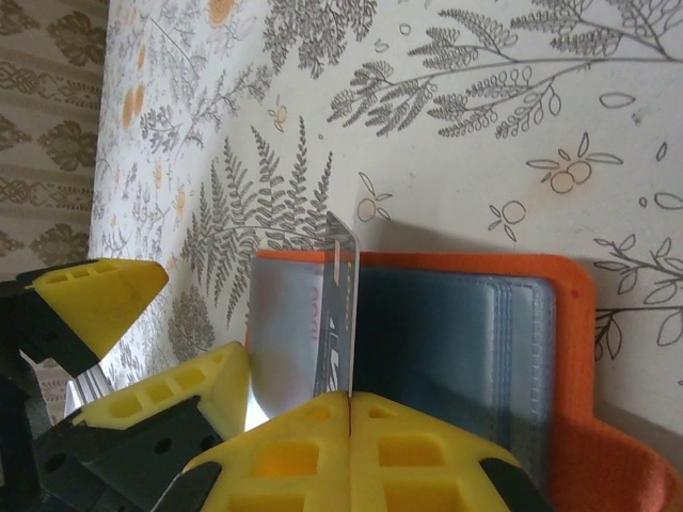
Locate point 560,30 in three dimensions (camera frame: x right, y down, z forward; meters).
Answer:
(0.049, -0.052, 0.094)

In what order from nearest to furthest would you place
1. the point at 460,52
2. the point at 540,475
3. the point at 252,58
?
the point at 540,475 < the point at 460,52 < the point at 252,58

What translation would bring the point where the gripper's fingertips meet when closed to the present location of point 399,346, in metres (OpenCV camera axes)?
(0.014, -0.011, 0.021)

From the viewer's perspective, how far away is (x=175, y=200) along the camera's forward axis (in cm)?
28.7

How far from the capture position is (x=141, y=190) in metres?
0.354

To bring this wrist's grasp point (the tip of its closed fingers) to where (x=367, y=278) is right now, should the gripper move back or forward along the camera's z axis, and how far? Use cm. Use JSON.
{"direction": "forward", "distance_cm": 3.4}

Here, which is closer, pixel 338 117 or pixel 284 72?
pixel 338 117

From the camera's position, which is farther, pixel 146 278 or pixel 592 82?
pixel 146 278

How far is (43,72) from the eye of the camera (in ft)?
1.743

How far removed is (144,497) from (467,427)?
0.374ft

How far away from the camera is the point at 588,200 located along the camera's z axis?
88 mm

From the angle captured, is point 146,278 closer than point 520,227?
No

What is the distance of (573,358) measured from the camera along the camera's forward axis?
3.21 inches

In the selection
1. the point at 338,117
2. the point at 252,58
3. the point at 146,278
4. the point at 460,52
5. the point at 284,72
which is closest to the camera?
the point at 460,52

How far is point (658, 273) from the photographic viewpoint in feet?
0.257

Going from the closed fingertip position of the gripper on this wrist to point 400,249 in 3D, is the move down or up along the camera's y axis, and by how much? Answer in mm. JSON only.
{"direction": "up", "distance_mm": 38}

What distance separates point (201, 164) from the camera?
0.254 meters

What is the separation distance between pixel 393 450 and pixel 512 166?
0.233ft

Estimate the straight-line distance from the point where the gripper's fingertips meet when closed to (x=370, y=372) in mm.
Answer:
30

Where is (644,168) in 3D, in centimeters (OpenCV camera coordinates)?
(5.9, -1.7, 8.1)

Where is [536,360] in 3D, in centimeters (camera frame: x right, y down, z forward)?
(3.9, 2.1, 8.5)

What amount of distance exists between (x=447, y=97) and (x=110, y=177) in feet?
1.430

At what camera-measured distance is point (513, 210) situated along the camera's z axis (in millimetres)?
101

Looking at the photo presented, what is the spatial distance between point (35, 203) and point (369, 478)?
2.133 feet

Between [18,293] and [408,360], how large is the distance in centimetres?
19.9

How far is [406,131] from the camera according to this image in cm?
12.9

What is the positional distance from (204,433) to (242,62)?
0.588ft
